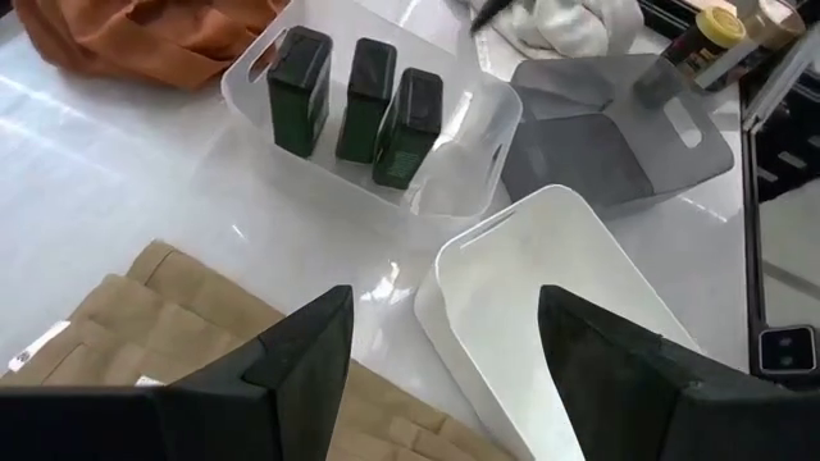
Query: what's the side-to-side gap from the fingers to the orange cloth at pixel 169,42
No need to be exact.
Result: left by 19 cm
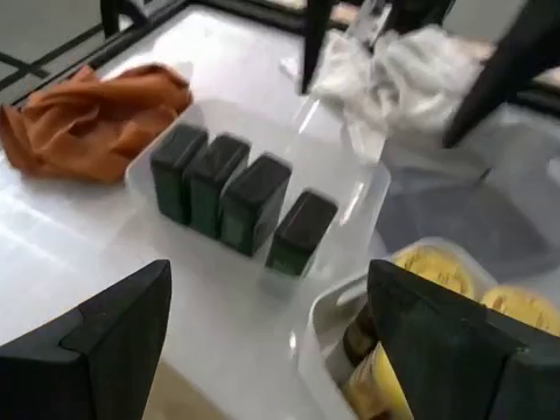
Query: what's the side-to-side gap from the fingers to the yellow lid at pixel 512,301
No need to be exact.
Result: right by 15 cm
